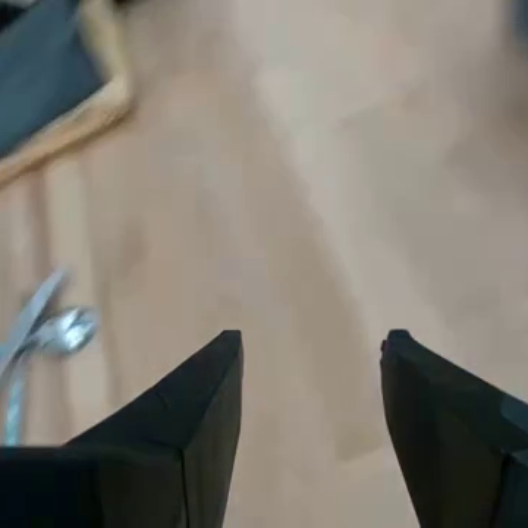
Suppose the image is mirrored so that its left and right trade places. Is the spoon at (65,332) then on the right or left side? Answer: right
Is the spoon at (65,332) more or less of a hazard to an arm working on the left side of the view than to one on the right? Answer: more
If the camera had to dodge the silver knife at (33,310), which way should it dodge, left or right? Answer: right
